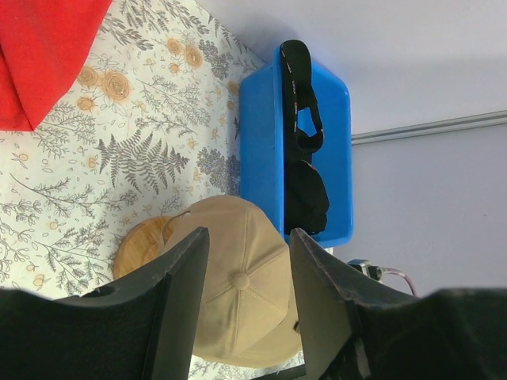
- How far is the round wooden disc @ (139,247) in front of your fingers, counting only the gripper's forward direction? Use centimeters. Leave out the unit.
= 14.7
- With 1 centimetre more along my pointing direction, would I still be short of the tan cap @ (247,321)? True or false?
= True.
